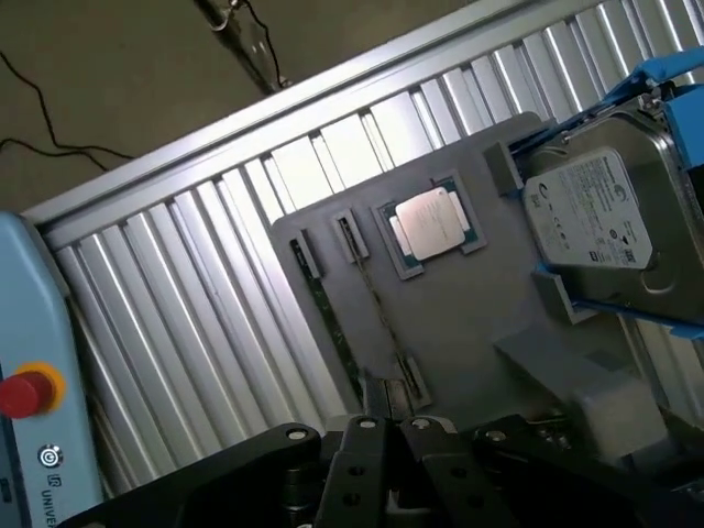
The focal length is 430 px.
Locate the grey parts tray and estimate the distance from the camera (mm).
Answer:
[462,319], 315 mm

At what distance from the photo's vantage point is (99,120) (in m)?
1.162

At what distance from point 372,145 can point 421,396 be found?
183 mm

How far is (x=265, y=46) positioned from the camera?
1.128 m

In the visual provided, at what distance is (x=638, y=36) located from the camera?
0.308 m

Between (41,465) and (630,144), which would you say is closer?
(630,144)

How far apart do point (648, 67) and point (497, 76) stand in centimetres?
17.4

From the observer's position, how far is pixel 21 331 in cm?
29.4

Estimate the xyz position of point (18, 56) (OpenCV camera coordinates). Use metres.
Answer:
(-0.912, -0.582, 1.174)

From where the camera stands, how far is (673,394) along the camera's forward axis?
32.2 cm

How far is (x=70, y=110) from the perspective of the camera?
116.7cm

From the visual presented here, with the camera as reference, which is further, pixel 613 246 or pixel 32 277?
pixel 32 277

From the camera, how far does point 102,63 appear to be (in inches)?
45.60

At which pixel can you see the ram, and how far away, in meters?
[330,319], 0.308 meters

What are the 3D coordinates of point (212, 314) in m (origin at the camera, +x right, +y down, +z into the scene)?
(-0.105, 0.034, 0.330)

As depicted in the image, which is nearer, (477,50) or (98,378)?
(477,50)

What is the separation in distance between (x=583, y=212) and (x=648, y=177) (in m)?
0.057

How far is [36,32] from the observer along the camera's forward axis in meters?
1.168

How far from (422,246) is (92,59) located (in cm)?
126.7
